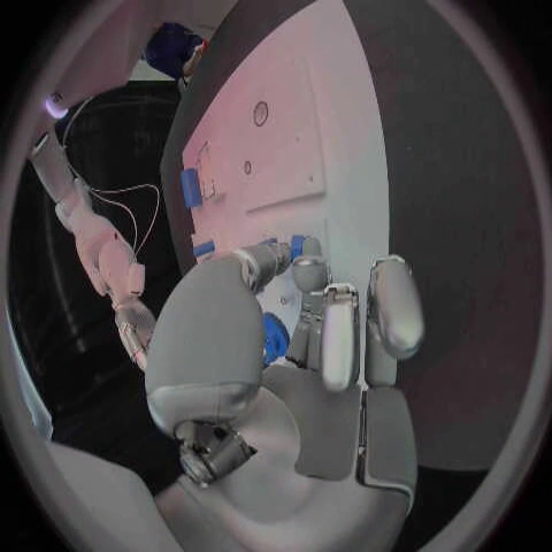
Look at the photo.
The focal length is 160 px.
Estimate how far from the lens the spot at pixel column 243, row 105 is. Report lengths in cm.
Roughly 13.6 centimeters from the viewpoint.
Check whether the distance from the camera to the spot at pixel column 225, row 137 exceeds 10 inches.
no
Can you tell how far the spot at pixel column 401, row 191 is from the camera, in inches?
3.3 inches, roughly.
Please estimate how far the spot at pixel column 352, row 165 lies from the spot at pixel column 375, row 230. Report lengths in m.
They're about 0.044 meters apart.
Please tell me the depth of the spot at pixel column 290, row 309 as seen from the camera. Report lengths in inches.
7.7 inches from the camera.
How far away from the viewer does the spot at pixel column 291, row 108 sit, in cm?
It's about 10.7 centimeters away.
